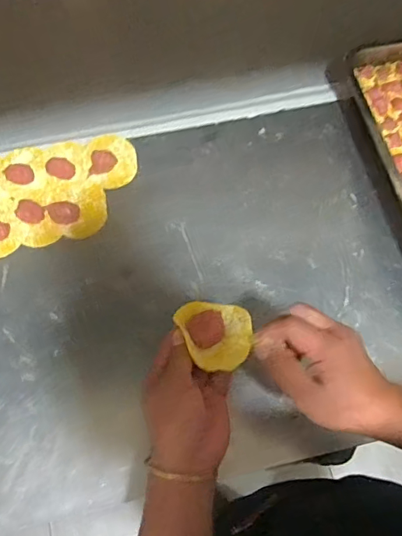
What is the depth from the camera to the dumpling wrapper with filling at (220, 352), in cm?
45.3
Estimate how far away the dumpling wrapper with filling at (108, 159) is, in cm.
65.1
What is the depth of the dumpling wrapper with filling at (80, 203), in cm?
63.4
